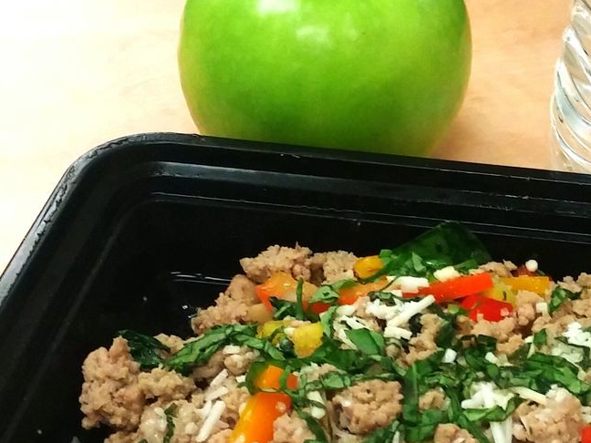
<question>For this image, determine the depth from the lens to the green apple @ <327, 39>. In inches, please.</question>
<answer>16.9 inches from the camera.</answer>
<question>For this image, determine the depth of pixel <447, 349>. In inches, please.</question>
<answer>15.8 inches from the camera.</answer>
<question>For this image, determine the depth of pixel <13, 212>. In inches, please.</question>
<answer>18.2 inches from the camera.</answer>
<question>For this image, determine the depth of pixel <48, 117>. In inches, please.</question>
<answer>19.3 inches from the camera.</answer>
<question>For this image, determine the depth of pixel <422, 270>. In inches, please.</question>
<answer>16.4 inches from the camera.</answer>
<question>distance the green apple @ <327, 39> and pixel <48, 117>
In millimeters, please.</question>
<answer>Just about 106 millimeters.</answer>
